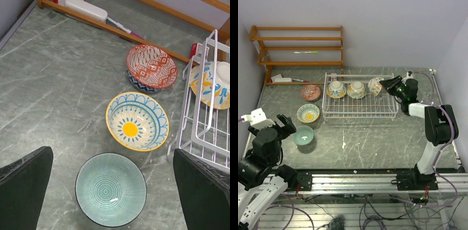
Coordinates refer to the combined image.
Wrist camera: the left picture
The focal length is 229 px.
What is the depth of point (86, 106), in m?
0.466
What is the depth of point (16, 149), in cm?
39.3
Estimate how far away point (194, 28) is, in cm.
67.1
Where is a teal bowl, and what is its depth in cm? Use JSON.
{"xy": [110, 190], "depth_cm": 39.2}
